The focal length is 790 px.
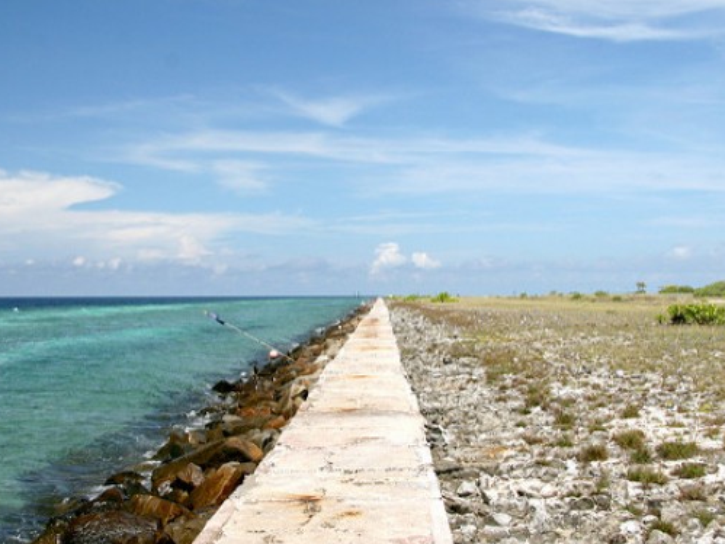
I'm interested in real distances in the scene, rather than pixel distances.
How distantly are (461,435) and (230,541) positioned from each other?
191 inches

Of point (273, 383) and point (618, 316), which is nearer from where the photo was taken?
point (273, 383)

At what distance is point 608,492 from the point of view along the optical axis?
690 centimetres

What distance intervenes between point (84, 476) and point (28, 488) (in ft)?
3.18

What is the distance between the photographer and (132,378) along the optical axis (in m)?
24.0

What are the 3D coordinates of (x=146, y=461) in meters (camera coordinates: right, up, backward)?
(-3.55, -3.11, -12.74)

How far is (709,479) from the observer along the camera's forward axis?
24.1 ft

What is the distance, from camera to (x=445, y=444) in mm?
9290

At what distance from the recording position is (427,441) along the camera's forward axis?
369 inches

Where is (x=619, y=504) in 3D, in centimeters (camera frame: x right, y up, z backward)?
(210, -191, -665)

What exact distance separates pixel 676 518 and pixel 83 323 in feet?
216

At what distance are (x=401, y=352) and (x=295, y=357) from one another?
6.18 meters

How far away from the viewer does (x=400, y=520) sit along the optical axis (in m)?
5.96

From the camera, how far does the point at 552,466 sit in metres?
7.95

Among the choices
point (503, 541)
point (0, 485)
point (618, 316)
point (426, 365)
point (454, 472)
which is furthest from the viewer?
point (618, 316)

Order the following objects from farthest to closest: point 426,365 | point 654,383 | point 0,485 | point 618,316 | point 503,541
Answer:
point 618,316, point 426,365, point 654,383, point 0,485, point 503,541

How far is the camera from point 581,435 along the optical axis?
370 inches

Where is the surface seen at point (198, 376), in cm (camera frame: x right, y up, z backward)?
(-540, -342, -2571)

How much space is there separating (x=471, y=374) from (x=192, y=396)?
8513 millimetres

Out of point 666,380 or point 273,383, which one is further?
point 273,383

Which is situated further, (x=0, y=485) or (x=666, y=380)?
(x=666, y=380)

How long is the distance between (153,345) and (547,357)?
81.9 feet

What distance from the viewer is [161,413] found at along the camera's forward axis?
59.0ft
